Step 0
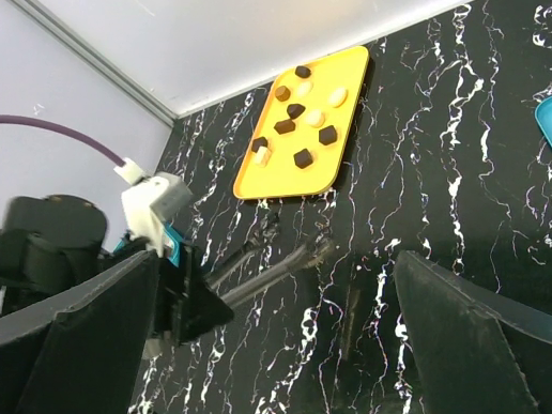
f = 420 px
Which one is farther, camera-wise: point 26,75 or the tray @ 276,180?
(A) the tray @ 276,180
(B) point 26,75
(B)
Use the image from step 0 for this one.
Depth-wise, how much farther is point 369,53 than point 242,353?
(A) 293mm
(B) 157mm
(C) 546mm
(B)
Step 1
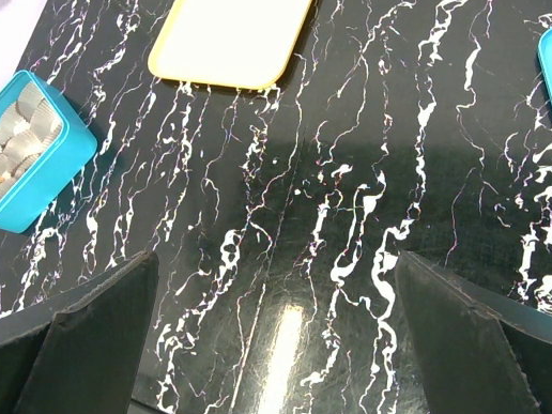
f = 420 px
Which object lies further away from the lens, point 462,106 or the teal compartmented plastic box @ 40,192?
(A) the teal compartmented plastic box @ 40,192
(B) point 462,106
(A)
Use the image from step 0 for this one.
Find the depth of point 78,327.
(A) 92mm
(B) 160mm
(A)
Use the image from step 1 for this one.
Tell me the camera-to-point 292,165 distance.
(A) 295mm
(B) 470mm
(B)
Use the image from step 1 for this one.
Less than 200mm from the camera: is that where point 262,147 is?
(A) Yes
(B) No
(B)
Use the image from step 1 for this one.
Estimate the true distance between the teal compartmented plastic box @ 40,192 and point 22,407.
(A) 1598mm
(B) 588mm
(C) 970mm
(B)
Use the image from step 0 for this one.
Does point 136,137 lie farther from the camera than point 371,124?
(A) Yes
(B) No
(A)
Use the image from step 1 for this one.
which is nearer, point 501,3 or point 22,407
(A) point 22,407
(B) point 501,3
(A)
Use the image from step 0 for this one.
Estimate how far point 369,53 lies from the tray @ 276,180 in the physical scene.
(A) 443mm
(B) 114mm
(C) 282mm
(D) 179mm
(C)
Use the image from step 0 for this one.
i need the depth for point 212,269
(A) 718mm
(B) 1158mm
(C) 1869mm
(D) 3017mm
(A)
